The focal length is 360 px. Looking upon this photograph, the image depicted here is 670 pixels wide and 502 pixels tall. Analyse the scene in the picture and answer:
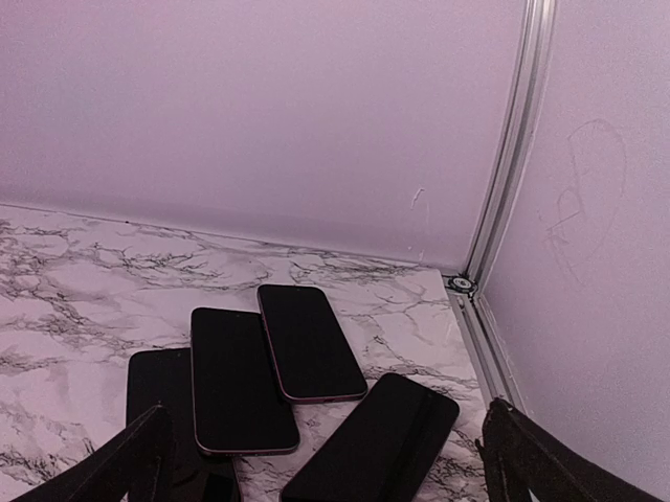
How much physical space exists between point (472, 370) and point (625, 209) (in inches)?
7.82

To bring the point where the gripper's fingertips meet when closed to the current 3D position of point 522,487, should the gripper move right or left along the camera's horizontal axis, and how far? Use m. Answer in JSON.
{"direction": "right", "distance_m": 0.053}

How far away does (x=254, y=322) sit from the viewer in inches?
12.41

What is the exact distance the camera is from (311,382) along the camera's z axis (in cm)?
26.1

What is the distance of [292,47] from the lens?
401mm

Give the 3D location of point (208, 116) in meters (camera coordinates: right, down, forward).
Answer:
(-0.157, -0.177, 0.445)

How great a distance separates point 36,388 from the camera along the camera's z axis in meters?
0.210

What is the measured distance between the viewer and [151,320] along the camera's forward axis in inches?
12.33

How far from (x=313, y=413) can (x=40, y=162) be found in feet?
2.004

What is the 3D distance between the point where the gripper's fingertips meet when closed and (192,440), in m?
0.160

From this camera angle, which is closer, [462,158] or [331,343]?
[331,343]

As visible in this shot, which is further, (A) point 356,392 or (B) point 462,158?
(B) point 462,158

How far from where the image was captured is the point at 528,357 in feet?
1.122

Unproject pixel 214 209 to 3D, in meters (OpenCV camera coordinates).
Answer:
(-0.162, -0.056, 0.502)

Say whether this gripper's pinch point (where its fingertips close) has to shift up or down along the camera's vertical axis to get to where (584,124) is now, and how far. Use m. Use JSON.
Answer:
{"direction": "up", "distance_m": 0.176}

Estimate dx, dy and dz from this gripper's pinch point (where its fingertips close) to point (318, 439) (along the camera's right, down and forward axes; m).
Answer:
(-0.007, 0.082, 0.135)

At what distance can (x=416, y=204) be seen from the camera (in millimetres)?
477

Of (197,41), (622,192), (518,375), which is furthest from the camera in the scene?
(197,41)

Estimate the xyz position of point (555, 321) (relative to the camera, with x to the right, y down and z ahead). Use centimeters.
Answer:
(22.8, 7.3, 30.5)

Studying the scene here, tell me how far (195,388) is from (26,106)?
588mm

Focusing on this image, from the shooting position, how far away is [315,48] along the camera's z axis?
40.0 centimetres

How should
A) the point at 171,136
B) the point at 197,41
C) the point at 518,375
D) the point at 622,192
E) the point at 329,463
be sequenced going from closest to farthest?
1. the point at 329,463
2. the point at 622,192
3. the point at 518,375
4. the point at 197,41
5. the point at 171,136

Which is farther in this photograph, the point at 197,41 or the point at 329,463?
the point at 197,41

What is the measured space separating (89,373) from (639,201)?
46.1cm

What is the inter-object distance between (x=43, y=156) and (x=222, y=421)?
22.42 inches

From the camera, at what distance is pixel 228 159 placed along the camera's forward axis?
469 mm

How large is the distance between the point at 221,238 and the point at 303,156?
156mm
